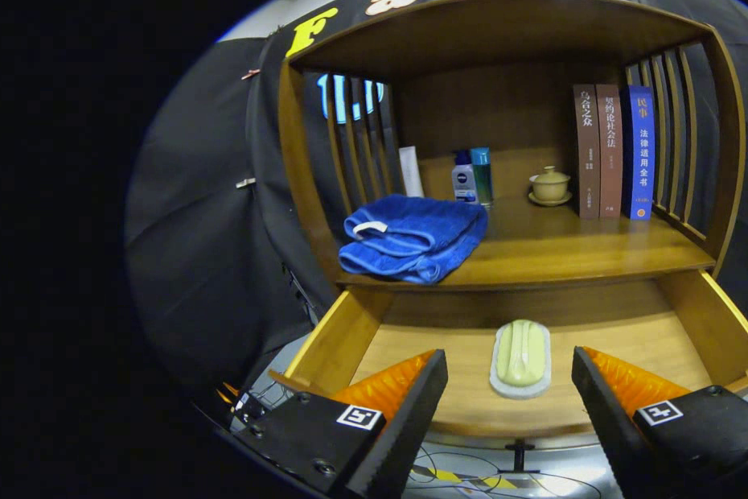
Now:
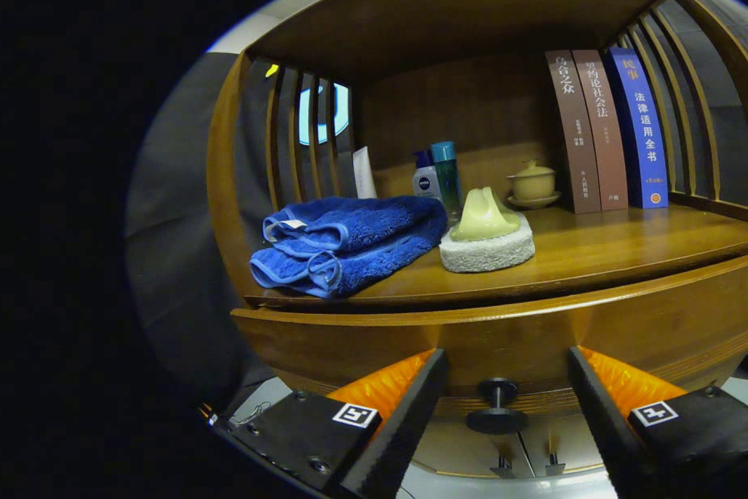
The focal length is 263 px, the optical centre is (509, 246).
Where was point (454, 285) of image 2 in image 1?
[502, 276]
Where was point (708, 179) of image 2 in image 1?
[682, 203]
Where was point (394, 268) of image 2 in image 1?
[461, 261]
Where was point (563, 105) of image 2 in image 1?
[581, 134]
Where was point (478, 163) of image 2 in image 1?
[505, 162]
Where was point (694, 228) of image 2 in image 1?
[662, 247]
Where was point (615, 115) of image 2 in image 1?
[621, 146]
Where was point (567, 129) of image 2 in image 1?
[581, 155]
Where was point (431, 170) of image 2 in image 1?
[468, 168]
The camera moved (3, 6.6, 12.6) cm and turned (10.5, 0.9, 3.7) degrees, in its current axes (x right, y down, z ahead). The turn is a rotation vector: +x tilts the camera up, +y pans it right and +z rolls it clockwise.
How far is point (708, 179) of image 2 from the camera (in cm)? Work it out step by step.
In image 1: (682, 203)
Lens distortion: too large to triangulate
Estimated depth: about 23.8 cm
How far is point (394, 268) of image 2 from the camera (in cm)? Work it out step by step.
In image 1: (461, 261)
Lens distortion: too large to triangulate
Estimated depth: about 19.9 cm
